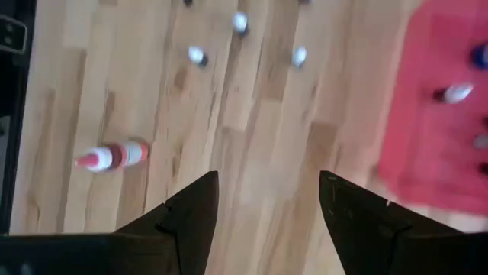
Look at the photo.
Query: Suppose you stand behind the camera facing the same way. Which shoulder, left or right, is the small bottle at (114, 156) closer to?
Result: left
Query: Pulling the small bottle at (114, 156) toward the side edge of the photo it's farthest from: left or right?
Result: right
